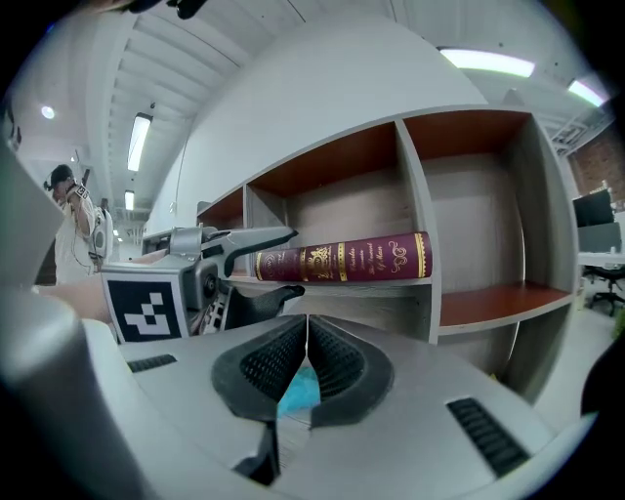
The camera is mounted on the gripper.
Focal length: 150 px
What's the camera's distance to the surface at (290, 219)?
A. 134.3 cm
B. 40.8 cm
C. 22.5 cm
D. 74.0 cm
B

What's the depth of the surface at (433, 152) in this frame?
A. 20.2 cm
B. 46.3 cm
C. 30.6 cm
A

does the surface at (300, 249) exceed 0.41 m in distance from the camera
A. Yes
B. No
B

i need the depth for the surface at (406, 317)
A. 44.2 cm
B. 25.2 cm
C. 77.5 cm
B

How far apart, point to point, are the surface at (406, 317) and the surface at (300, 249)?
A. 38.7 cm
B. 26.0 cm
B

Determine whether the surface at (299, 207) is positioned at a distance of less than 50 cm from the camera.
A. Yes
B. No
A

